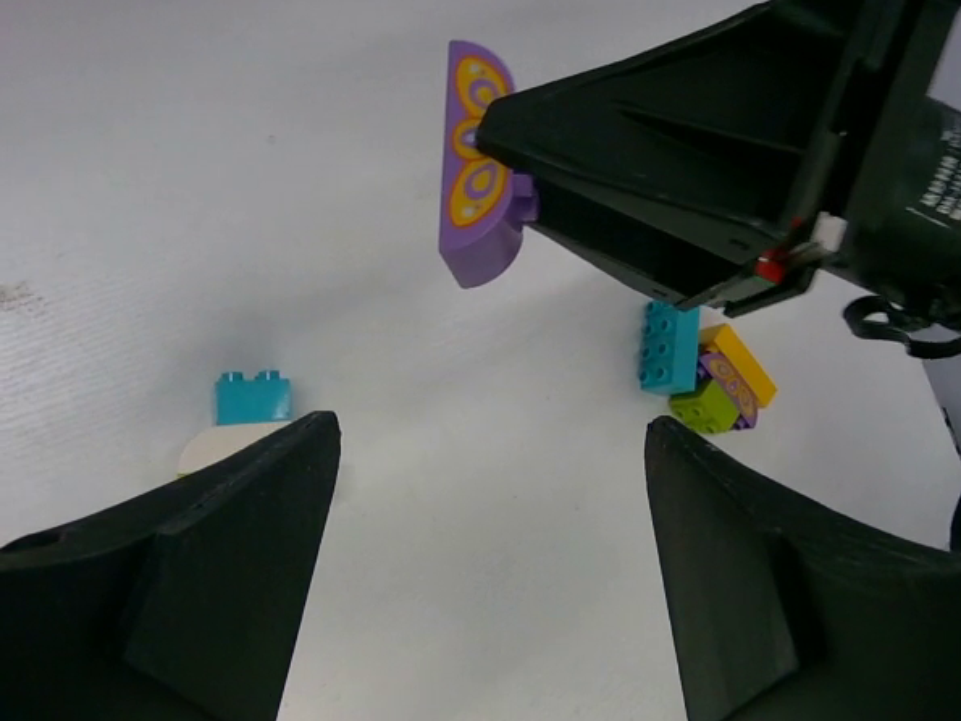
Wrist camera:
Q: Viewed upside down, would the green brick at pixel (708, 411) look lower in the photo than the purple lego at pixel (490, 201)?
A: no
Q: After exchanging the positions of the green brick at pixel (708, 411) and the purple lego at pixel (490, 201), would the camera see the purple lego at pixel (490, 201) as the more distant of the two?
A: yes
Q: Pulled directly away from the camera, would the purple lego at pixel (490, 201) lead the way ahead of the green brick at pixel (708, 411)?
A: no
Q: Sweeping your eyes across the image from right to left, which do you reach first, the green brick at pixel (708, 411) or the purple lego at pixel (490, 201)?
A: the green brick
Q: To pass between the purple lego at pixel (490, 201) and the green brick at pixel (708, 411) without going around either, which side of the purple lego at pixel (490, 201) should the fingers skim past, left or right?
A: right
